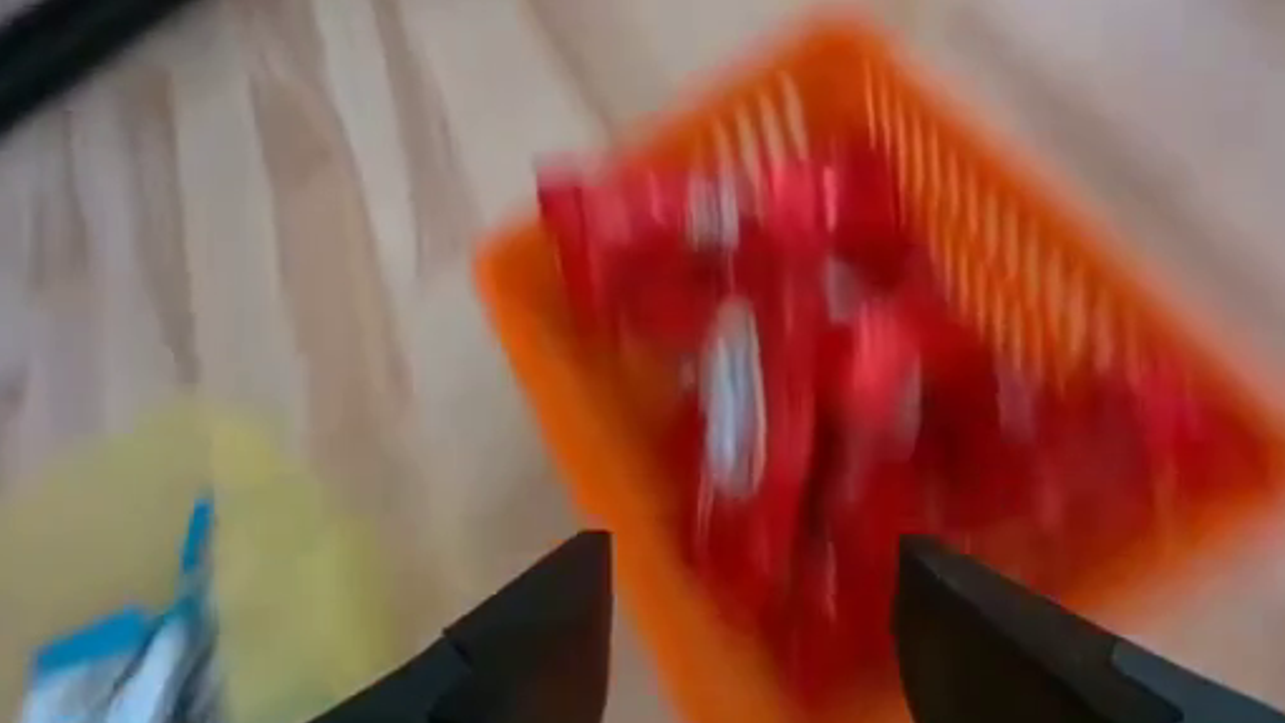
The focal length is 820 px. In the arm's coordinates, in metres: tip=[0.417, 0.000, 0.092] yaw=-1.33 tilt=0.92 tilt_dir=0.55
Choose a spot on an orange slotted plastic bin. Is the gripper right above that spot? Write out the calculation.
Orange slotted plastic bin: at (1046, 290)
Spot straight below the gripper: (878, 694)
Gap right in the picture ~ 0.048 m
Gap up in the picture ~ 0.073 m
Picture right, in the arm's axes = (cos(yaw), sin(yaw)) = (cos(-1.33), sin(-1.33)) = (0.238, -0.971)
Picture up, in the arm's axes = (-sin(yaw), cos(yaw)) = (0.971, 0.238)
Move = gap right * picture right + gap up * picture up = 0.048 * (0.238, -0.971) + 0.073 * (0.971, 0.238) = (0.082, -0.029) m
Goal = tip + move = (0.417, 0.000) + (0.082, -0.029) = (0.499, -0.029) m
Distance to move = sqrt(0.082**2 + (-0.029)**2) = 0.087 m
Lined up (within 0.02 m)? 0.087 >= 0.02, so no
